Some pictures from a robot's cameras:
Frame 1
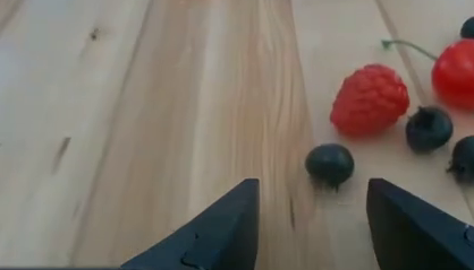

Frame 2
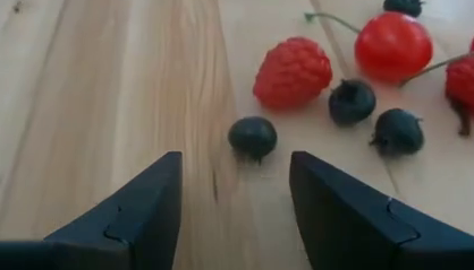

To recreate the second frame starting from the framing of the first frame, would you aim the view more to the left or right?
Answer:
right
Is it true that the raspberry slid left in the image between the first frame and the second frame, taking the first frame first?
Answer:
yes
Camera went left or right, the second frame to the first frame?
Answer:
left
